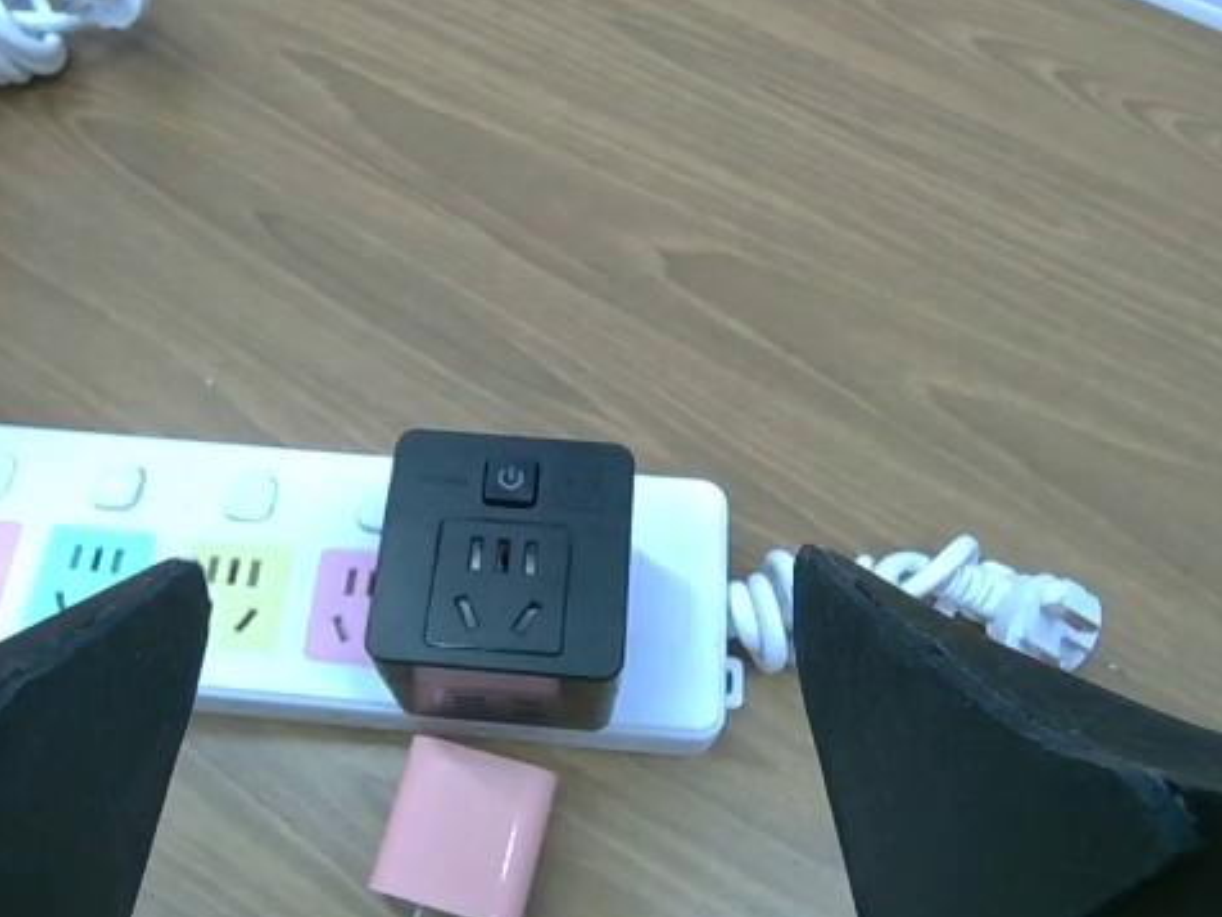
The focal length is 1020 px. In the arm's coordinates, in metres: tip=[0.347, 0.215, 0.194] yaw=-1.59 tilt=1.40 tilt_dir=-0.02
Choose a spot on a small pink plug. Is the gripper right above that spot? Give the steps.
Small pink plug: pixel (465, 833)
Where the gripper would land: (520, 785)
Error right in the picture ≈ -0.014 m
Error up in the picture ≈ -0.011 m
Picture right, in the arm's axes = (cos(yaw), sin(yaw)) = (cos(-1.59), sin(-1.59)) = (-0.019, -1.000)
Picture up, in the arm's axes = (-sin(yaw), cos(yaw)) = (1.000, -0.019)
Move = error right × picture right + error up × picture up = -0.014 × (-0.019, -1.000) + (-0.011) × (1.000, -0.019) = (-0.011, 0.014) m
New position = tip + move = (0.347, 0.215) + (-0.011, 0.014) = (0.336, 0.229) m
Distance to move = √((-0.011)² + 0.014²) = 0.018 m
Lined up (within 0.02 m)? 0.018 < 0.02, so yes
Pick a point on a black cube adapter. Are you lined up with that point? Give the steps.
Black cube adapter: pixel (504, 576)
Where the gripper would land: (520, 785)
Error right in the picture ≈ -0.002 m
Error up in the picture ≈ 0.034 m
Picture right, in the arm's axes = (cos(yaw), sin(yaw)) = (cos(-1.59), sin(-1.59)) = (-0.019, -1.000)
Picture up, in the arm's axes = (-sin(yaw), cos(yaw)) = (1.000, -0.019)
Move = error right × picture right + error up × picture up = -0.002 × (-0.019, -1.000) + 0.034 × (1.000, -0.019) = (0.034, 0.001) m
New position = tip + move = (0.347, 0.215) + (0.034, 0.001) = (0.381, 0.216) m
Distance to move = √(0.034² + 0.001²) = 0.034 m
Lined up (within 0.02 m)? 0.034 ≥ 0.02, so no
